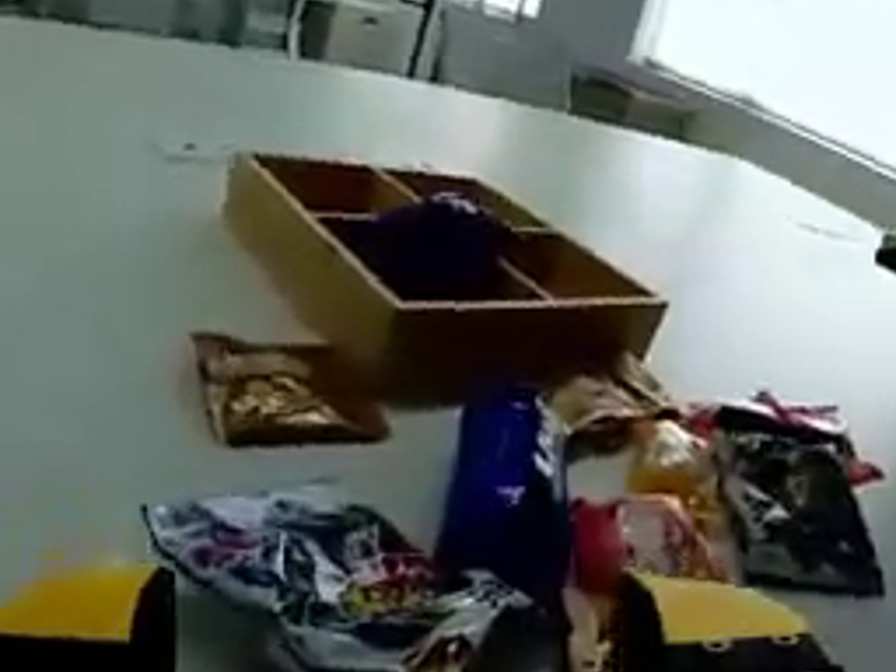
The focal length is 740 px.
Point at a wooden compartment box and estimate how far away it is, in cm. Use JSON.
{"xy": [565, 313], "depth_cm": 37.0}
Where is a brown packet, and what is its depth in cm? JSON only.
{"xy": [267, 397], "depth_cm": 28.4}
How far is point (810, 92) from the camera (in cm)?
233.9
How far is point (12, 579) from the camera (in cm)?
17.3
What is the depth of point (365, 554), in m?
0.205
